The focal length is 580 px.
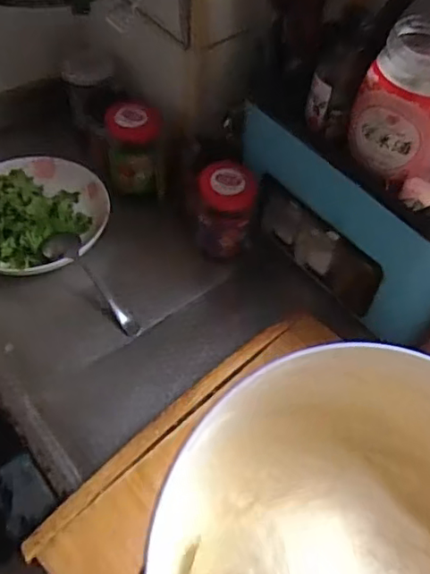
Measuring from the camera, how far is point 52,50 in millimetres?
811

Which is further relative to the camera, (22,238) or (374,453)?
(22,238)

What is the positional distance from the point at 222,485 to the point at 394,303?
0.412 metres

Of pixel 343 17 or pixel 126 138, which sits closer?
pixel 343 17

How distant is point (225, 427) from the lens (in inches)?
10.94

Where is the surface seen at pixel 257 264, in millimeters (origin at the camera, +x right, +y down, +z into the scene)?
(65, -35, 890)

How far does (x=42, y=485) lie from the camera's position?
0.546 metres

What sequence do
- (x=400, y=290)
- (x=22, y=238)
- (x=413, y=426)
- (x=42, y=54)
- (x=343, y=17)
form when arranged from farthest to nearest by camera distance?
(x=42, y=54)
(x=22, y=238)
(x=400, y=290)
(x=343, y=17)
(x=413, y=426)

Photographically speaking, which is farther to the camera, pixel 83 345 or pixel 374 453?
pixel 83 345

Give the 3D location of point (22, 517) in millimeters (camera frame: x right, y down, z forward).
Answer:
(-172, 207, 526)

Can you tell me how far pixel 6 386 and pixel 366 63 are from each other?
0.489m

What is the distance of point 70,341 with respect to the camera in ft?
2.159

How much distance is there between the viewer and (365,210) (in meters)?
0.579

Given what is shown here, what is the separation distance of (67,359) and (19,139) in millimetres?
397

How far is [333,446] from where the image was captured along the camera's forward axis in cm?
29.0

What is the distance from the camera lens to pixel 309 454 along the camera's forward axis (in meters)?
0.289

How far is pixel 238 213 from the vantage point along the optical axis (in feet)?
2.246

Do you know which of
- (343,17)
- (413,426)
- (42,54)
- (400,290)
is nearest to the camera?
(413,426)

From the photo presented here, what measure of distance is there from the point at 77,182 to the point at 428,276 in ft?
1.547

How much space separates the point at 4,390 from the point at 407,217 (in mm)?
442

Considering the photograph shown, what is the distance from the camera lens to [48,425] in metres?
0.588

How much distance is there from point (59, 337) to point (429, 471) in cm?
47.6

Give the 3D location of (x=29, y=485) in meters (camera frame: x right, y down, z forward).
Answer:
(-0.172, 0.184, 0.544)
